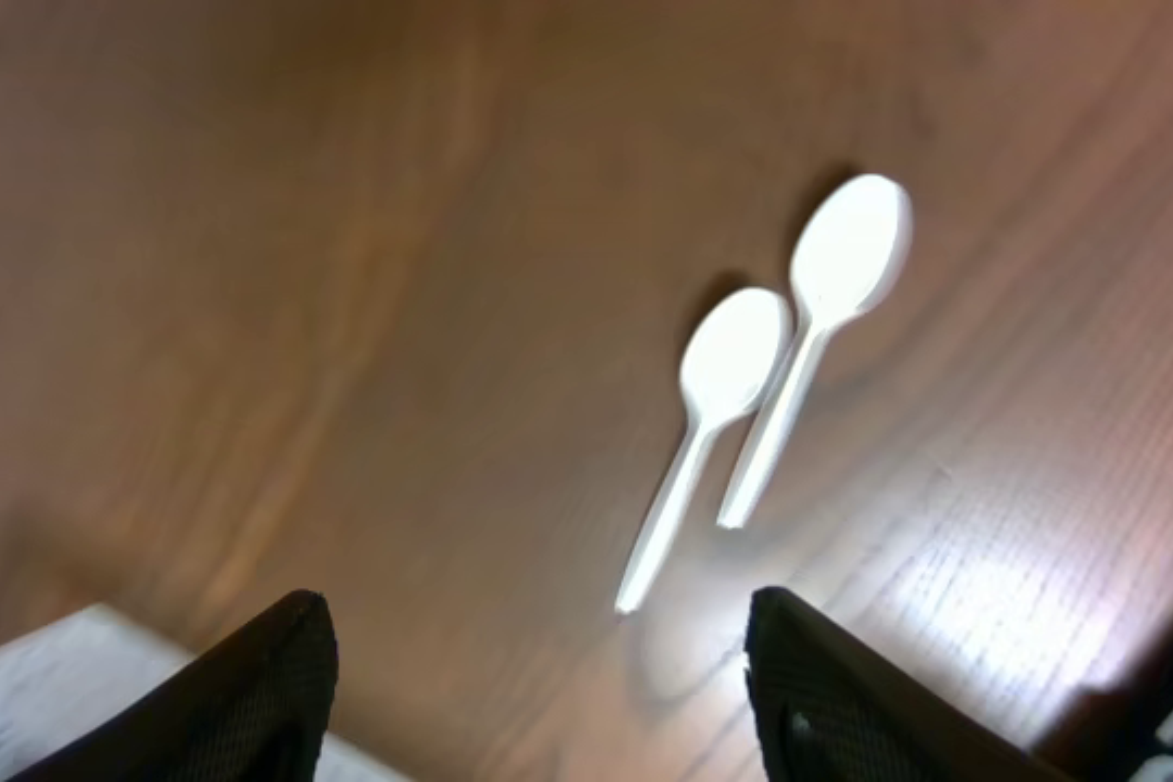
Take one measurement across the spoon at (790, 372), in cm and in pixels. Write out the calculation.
Real size ~ 17.0 cm
Endpoints: (717, 519), (887, 179)
Size in the image = sqrt((887 - 717)**2 + (519 - 179)**2) = 380 px
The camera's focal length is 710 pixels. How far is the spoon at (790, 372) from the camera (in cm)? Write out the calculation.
Distance = focal length * real size / size in the image = 710 * 17.0 / 380 = 31.8 cm
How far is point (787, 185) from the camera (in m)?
0.31
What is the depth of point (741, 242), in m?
0.32
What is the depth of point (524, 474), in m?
0.35
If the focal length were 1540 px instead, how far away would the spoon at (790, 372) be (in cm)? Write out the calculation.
Distance = focal length * real size / size in the image = 1540 * 17.0 / 380 = 68.9 cm
